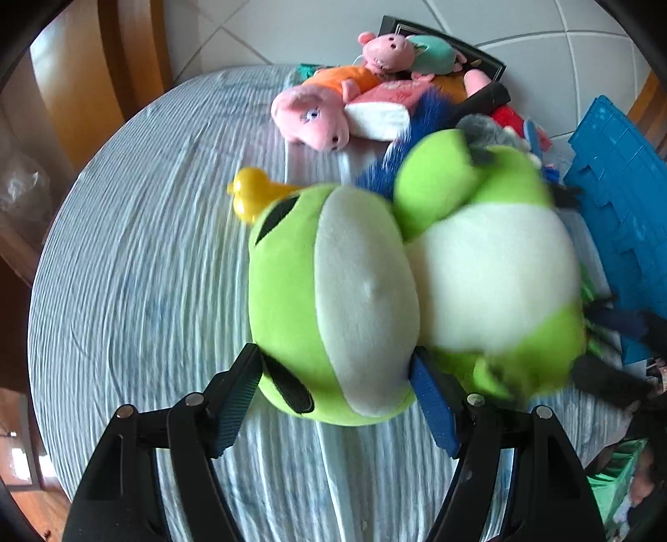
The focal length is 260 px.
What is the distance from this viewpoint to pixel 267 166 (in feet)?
0.911

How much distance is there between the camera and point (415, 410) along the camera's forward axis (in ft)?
0.631

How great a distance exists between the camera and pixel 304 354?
0.337 ft

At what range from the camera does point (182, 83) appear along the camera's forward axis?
14.58 inches

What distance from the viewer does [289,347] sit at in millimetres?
106

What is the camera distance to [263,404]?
18.2 cm

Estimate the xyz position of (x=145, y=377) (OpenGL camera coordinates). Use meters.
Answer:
(-0.165, -0.087, -0.171)

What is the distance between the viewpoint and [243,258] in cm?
22.8

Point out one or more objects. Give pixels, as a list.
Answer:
- striped bedsheet (146,271)
- yellow toy (250,192)
- blue crate (621,217)

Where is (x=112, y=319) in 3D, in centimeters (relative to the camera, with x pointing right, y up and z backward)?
(-21.9, -4.0, -18.4)

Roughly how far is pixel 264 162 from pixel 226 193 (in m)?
0.062

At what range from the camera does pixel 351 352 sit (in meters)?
0.100
